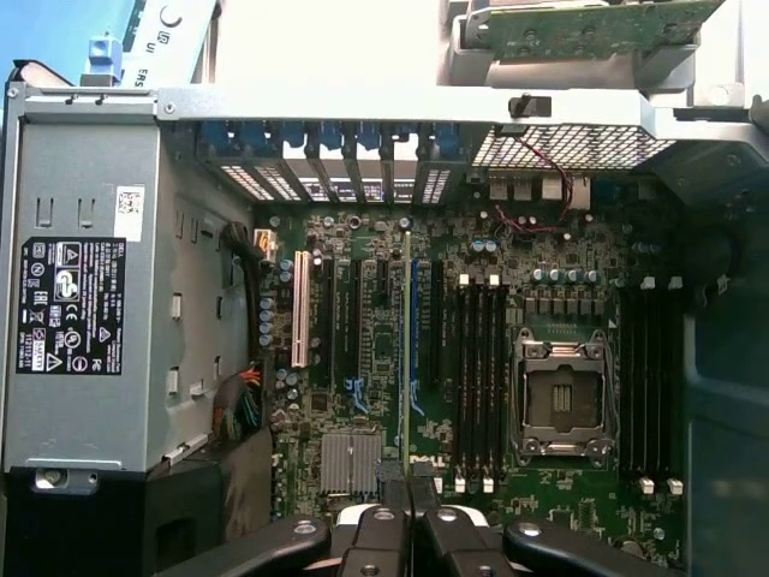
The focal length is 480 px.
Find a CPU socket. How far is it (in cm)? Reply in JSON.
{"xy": [561, 403], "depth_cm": 35.5}
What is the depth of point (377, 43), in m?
0.39
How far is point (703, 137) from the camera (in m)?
0.23
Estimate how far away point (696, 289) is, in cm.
34.4
